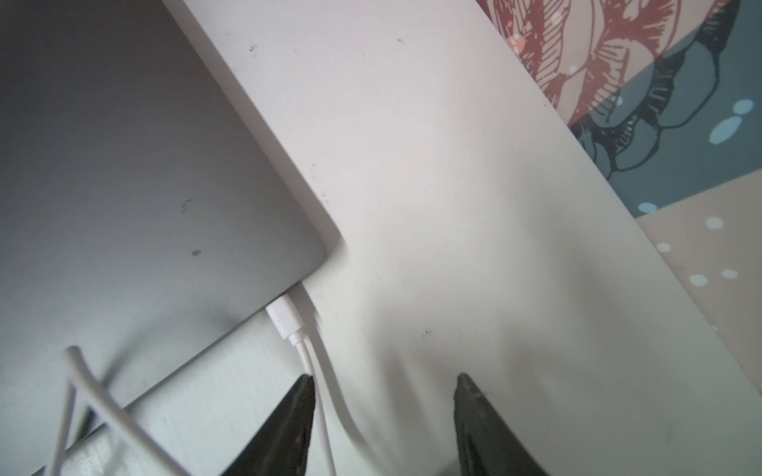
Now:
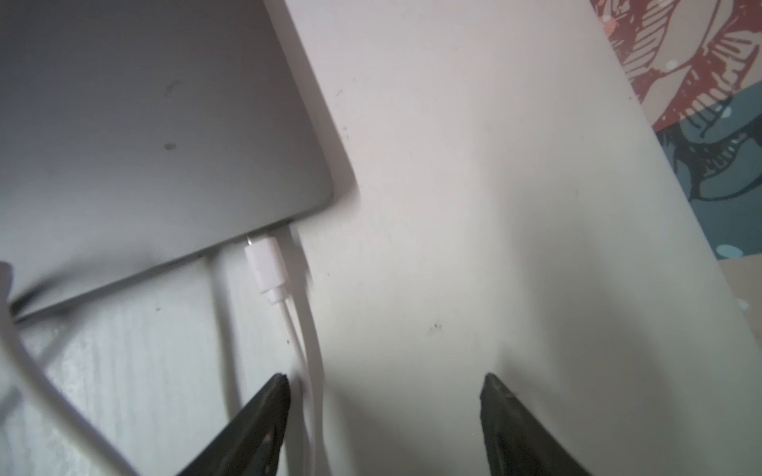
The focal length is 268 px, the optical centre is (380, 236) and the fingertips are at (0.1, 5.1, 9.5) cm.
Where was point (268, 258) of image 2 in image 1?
[285, 311]
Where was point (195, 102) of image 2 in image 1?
[205, 212]
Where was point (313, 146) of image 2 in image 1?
[303, 220]
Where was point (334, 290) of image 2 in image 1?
[343, 326]
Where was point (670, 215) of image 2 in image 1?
[592, 193]
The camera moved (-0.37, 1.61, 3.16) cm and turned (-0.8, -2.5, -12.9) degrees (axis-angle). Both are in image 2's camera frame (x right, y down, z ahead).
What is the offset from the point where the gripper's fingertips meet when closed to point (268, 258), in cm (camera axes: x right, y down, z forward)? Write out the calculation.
Same point in image 1: (285, 311)
Lens distortion: small, but non-square pixels can throw off triangulation
Depth by eye: about 9.5 cm
Right of the camera = (x - centre x) * depth / focal length = (268 - 380) * 9.5 / 268 = -4.0 cm
Down from the camera = (y - centre y) * depth / focal length = (258 - 236) * 9.5 / 268 = 0.8 cm
Offset = (right, down, depth) - fingertips = (-4.0, 0.8, 9.5) - (0.1, 5.1, 9.5) = (-4.1, -4.3, 0.0) cm
Would the fingertips close on that exact spot? no
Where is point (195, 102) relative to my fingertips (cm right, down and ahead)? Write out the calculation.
Same point in image 1: (205, 212)
Lens distortion: small, but non-square pixels can throw off triangulation
Depth by eye: about 10.2 cm
Right of the camera: about -7.1 cm
Down from the camera: about -4.8 cm
Offset = (right, down, depth) - fingertips = (-7.1, -4.8, 10.2) - (0.1, 5.1, 9.5) = (-7.2, -9.9, 0.7) cm
Would the fingertips close on that exact spot? no
